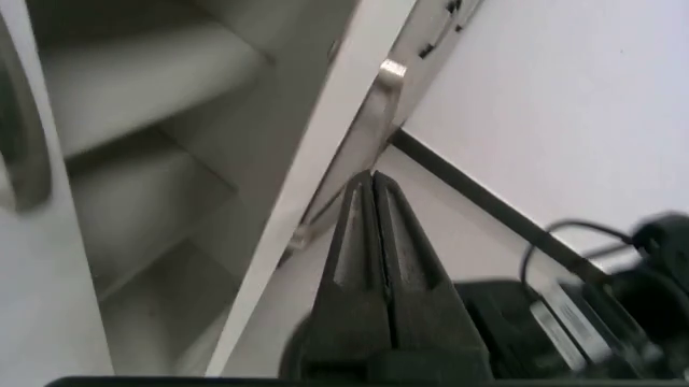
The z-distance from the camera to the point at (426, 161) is 1.041 metres.
